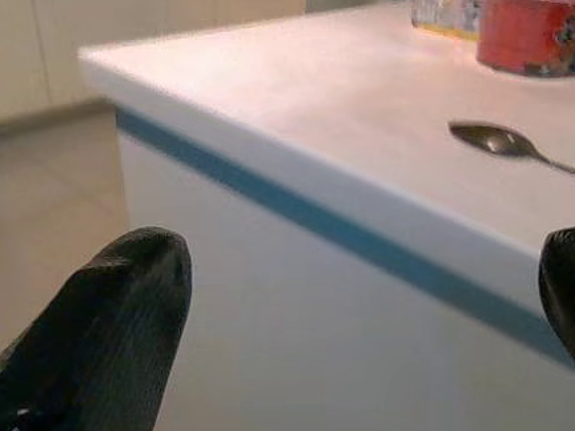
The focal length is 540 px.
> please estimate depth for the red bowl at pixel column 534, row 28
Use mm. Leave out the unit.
530
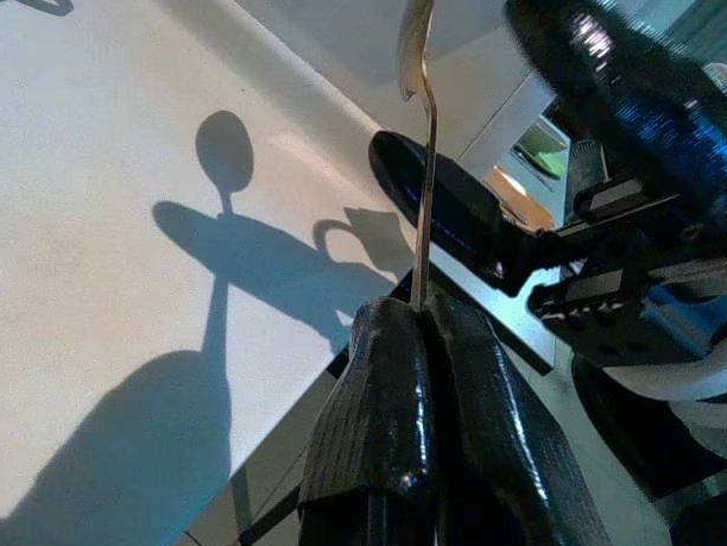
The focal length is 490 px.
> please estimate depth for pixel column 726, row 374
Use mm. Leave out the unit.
133
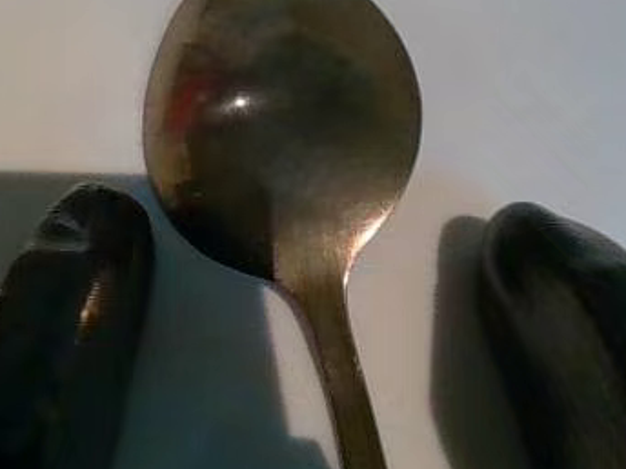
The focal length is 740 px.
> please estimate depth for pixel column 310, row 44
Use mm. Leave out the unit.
116
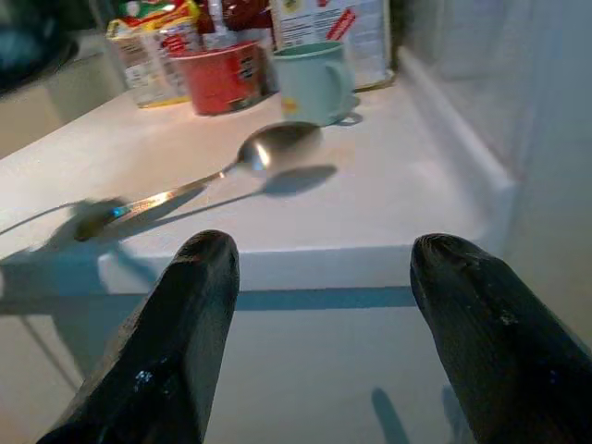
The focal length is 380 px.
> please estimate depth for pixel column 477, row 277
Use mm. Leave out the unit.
72
